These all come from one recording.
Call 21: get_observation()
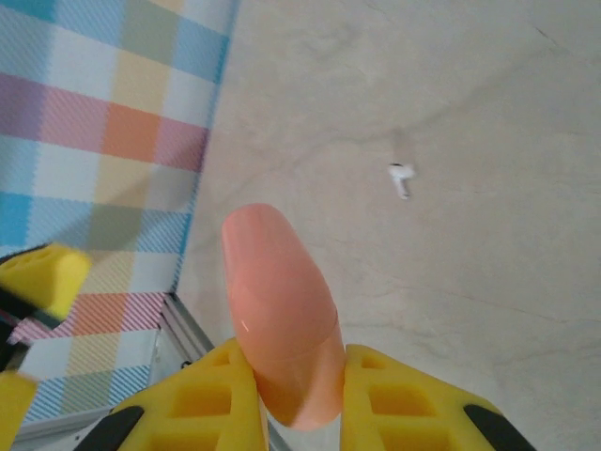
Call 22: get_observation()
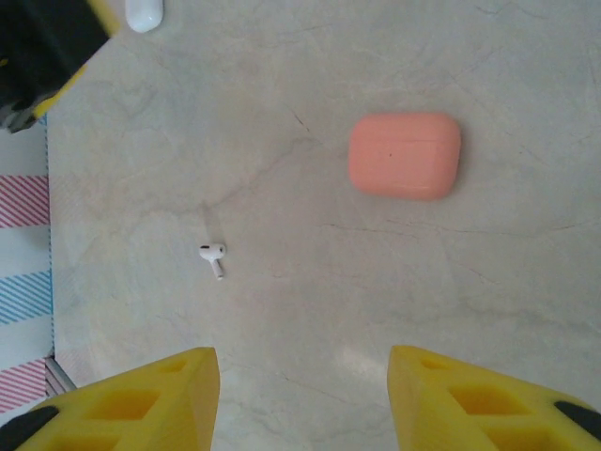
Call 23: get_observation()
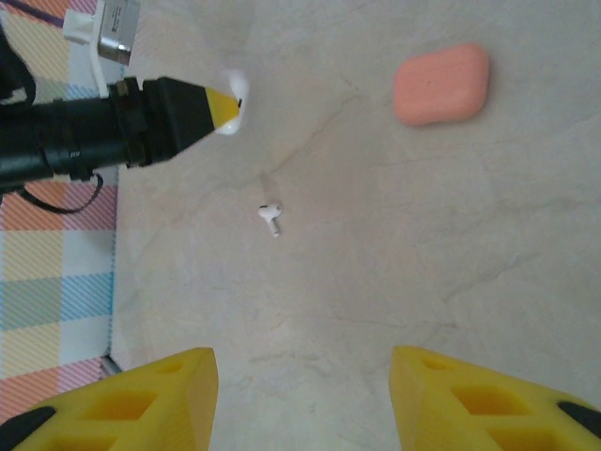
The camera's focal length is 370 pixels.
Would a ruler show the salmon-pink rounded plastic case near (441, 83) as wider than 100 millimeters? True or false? false
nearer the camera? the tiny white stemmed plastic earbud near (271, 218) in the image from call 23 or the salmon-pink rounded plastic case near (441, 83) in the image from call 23 the salmon-pink rounded plastic case
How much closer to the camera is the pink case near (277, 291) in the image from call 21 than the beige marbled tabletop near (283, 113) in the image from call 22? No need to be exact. 185 millimeters
